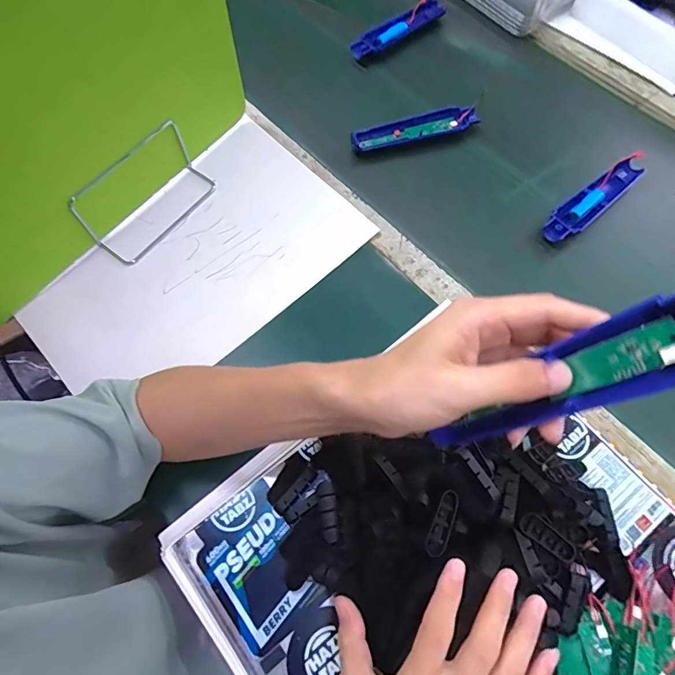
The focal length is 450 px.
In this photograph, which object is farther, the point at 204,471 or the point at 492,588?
the point at 204,471

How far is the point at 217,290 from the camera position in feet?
1.713

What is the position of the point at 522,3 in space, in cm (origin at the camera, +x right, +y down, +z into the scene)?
(26.6, -48.2, 64.7)

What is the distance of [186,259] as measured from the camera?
0.515m

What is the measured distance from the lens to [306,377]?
291mm

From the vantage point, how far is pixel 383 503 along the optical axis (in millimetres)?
367

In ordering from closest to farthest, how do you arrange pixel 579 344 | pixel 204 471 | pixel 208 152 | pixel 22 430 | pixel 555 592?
pixel 579 344 < pixel 22 430 < pixel 555 592 < pixel 204 471 < pixel 208 152

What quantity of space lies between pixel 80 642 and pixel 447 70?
0.867m

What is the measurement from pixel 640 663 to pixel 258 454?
346 mm

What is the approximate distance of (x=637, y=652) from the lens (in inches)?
13.44

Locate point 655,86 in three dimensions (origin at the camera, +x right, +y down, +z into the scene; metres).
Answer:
(0.447, -0.353, 0.632)

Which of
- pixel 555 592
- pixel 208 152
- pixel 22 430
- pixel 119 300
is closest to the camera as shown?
pixel 22 430

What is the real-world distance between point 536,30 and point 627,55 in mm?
136

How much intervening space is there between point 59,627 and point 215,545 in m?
0.136

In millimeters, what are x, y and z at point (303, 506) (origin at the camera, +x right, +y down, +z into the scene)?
(-30, 150, 397)

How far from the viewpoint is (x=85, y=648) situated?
281 millimetres

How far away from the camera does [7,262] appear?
1.177 feet

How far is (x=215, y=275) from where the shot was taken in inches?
20.26

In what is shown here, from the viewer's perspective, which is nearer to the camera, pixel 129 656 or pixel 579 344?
pixel 579 344

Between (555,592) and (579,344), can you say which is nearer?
(579,344)

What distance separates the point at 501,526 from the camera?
35.0 cm

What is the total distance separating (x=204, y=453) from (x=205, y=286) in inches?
8.62

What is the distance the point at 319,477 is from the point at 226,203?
347 mm
